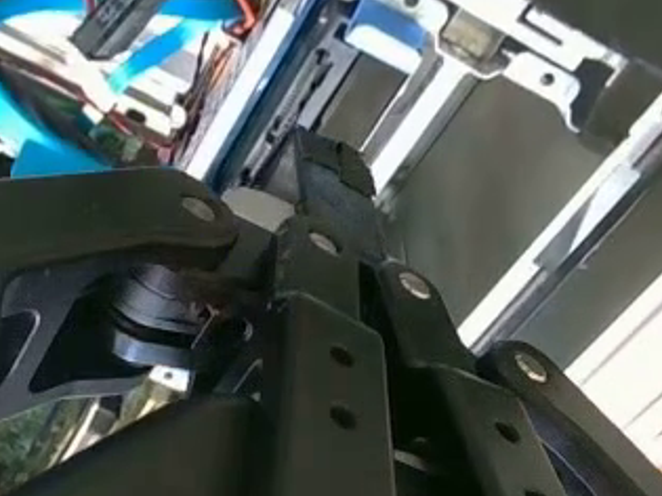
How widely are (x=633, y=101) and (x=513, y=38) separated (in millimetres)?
29

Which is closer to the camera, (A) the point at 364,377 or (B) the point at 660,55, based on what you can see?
(A) the point at 364,377

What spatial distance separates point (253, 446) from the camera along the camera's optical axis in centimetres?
8.3

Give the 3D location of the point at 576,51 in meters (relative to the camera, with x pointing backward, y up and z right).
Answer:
(-0.173, 0.040, 0.050)

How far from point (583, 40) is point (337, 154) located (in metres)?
0.056

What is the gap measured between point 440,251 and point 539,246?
108mm

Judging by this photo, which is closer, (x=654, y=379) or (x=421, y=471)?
(x=421, y=471)

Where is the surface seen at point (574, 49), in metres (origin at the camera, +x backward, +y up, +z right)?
(-0.173, 0.041, 0.049)

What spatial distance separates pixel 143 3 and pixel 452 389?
8.9 cm

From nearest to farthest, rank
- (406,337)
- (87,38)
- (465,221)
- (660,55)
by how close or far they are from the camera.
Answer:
(406,337), (87,38), (660,55), (465,221)

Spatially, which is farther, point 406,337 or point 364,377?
point 406,337

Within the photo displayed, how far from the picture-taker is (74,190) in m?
0.104

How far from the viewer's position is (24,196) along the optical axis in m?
0.097

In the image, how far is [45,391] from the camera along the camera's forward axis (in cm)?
10.4

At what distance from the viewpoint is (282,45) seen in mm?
195

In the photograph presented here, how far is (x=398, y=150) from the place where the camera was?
0.661 feet

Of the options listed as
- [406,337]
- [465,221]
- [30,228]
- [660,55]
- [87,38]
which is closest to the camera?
[30,228]

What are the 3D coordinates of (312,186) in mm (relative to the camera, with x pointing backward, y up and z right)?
(-149, 11, -4)

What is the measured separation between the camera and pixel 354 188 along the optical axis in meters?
0.156

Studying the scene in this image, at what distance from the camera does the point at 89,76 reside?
0.285m

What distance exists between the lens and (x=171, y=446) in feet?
0.265

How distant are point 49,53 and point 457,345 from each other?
23.6 centimetres
